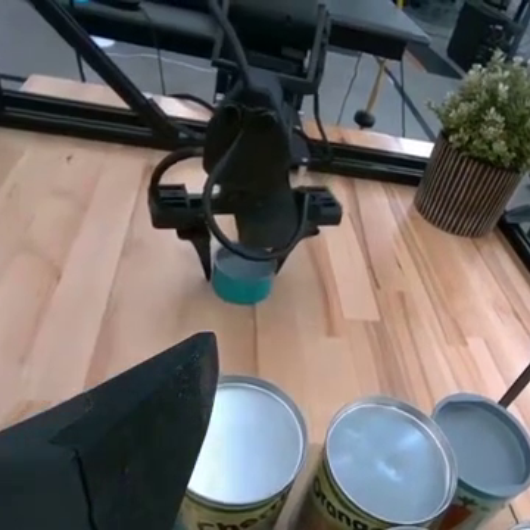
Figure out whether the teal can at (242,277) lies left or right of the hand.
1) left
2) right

1)

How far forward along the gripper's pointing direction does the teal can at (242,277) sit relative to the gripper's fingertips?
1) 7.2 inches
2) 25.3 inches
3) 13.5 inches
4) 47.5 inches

3)

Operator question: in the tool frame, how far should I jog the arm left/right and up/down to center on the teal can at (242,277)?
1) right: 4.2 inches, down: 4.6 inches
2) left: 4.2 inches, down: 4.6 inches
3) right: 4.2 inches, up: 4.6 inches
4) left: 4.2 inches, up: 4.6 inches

2)

